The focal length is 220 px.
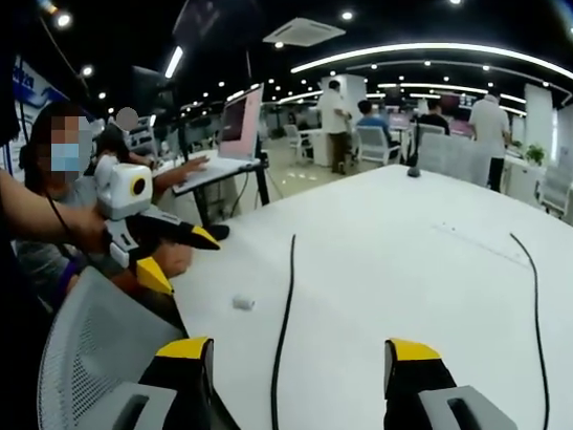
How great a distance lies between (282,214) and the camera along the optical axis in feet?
2.106

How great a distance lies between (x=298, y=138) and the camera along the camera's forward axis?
4187 mm

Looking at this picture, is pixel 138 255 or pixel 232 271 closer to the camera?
pixel 138 255

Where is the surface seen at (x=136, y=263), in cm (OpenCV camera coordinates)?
(-17.0, 5.1, 20.5)

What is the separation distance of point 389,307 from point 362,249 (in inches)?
6.50

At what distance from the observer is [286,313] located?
303mm

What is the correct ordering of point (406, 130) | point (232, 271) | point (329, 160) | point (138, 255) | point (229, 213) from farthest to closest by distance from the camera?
point (329, 160)
point (406, 130)
point (229, 213)
point (232, 271)
point (138, 255)

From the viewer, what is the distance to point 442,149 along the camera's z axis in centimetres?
95.5

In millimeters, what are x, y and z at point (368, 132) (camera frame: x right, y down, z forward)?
(1072, -1112, 2670)

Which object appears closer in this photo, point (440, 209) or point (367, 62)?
point (440, 209)

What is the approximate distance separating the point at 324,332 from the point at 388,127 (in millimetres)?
2963

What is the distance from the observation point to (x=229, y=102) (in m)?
0.771

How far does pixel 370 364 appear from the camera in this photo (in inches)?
8.08

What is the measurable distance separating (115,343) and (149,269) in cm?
11.0

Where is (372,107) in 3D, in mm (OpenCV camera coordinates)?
(1188, -1537, 2699)

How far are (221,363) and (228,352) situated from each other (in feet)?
0.061

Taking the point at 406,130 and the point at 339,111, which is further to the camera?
the point at 339,111

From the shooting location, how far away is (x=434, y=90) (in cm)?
412.3

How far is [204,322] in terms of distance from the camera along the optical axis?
0.296 metres

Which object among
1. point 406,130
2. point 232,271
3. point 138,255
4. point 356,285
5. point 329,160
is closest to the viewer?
point 138,255

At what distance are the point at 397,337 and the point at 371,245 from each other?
232 mm

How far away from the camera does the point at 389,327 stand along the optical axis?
0.249 metres

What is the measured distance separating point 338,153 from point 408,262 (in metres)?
3.480
